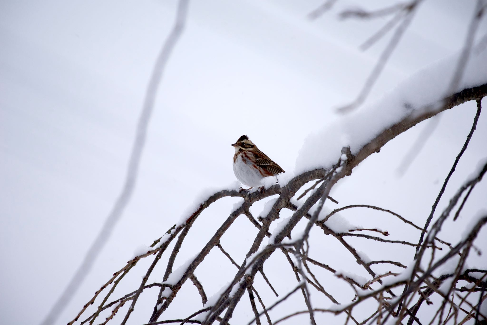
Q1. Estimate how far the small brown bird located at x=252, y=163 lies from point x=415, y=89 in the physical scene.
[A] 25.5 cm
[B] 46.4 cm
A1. B

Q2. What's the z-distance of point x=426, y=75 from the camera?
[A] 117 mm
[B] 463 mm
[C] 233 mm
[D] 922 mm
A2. B

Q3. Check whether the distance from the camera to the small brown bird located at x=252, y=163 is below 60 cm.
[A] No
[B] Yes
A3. A

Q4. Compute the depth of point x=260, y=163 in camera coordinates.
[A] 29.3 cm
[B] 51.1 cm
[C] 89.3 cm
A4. C

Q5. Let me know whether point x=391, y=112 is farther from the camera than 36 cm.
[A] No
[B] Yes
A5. B

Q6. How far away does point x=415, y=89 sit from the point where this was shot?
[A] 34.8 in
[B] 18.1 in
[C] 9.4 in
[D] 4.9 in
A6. B

